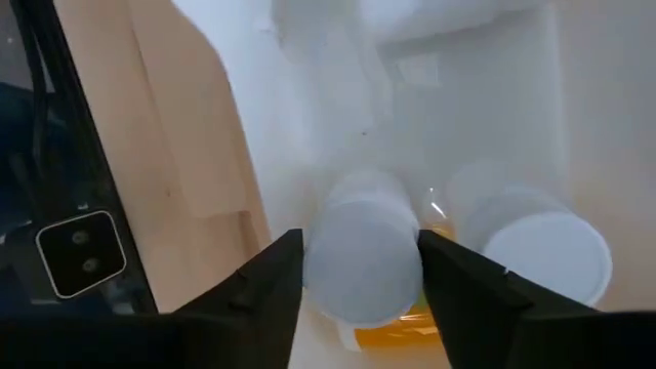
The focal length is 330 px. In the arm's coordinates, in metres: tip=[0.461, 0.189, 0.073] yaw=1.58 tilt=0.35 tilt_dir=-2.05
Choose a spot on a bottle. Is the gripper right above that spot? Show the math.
Bottle: at (361, 260)
Going straight down, the gripper lands at: (365, 241)
Gap right in the image ≈ 0.002 m
Gap up in the image ≈ -0.001 m
Image right, in the arm's axes = (cos(yaw), sin(yaw)) = (cos(1.58), sin(1.58)) = (-0.009, 1.000)
Image up, in the arm's axes = (-sin(yaw), cos(yaw)) = (-1.000, -0.009)
Move = gap right × image right + gap up × image up = 0.002 × (-0.009, 1.000) + (-0.001) × (-1.000, -0.009) = (0.001, 0.002) m
Target = tip + move = (0.461, 0.189) + (0.001, 0.002) = (0.462, 0.191) m
Distance to move = √(0.001² + 0.002²) = 0.002 m
Lined up (within 0.02 m)? 0.002 < 0.02, so yes
